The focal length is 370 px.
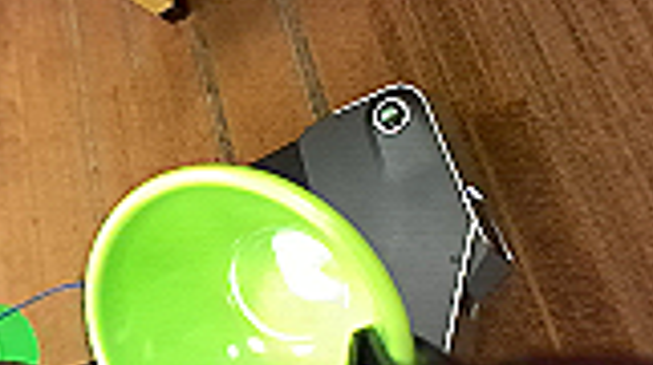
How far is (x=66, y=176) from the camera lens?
1435 millimetres

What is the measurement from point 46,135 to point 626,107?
1.902 m

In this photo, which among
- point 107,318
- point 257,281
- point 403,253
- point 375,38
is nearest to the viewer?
point 107,318

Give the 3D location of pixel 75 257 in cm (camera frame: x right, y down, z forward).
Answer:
(-93.1, 27.9, 137.0)

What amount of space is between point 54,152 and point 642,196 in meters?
1.861

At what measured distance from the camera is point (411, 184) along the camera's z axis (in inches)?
20.62

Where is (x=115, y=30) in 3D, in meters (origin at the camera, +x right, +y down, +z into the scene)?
(-0.773, -0.559, 1.354)

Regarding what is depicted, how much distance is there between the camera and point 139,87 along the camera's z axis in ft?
4.154

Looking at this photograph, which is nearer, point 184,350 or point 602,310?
point 184,350

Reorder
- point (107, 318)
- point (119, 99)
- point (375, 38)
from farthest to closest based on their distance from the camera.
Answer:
point (119, 99)
point (375, 38)
point (107, 318)

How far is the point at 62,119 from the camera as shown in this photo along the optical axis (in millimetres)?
1476

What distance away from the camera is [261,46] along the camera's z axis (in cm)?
103.4

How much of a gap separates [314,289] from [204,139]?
3.346 feet

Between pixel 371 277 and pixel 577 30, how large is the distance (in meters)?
0.777

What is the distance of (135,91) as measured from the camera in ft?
4.189

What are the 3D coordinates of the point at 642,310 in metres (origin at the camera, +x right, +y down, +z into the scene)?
(0.545, 0.221, 0.622)

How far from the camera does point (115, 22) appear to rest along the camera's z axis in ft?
4.452

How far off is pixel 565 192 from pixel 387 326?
691 millimetres

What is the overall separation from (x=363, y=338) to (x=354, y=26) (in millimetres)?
891

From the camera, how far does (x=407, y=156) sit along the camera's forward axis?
0.533 meters

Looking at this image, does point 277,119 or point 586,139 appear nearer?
point 586,139

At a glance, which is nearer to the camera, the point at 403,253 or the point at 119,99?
the point at 403,253

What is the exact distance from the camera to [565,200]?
0.682 m
